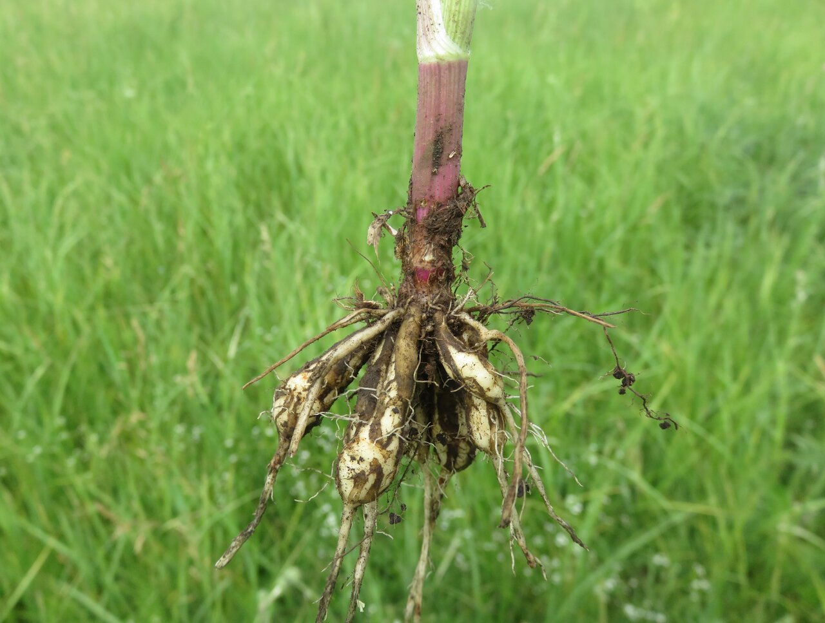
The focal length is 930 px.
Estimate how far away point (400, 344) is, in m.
0.213
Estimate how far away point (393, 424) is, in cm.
20.8
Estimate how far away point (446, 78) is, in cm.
19.4
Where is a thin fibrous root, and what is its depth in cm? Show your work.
Pixel: (524, 412)
Edge pixels: (499, 331), (506, 526)
Apparent size = √((506 − 499)² + (526 − 331)²) = 195 px
Actual size ≈ 4.2 cm
Distance = focal length × actual size / apparent size = 930 × 4.2 / 195 = 20.0 cm
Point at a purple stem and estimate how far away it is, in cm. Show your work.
Pixel: (436, 153)
Edge pixels: (419, 287), (445, 62)
Apparent size = √((445 − 419)² + (287 − 62)²) = 226 px
Actual size ≈ 4.8 cm
Distance = focal length × actual size / apparent size = 930 × 4.8 / 226 = 19.8 cm
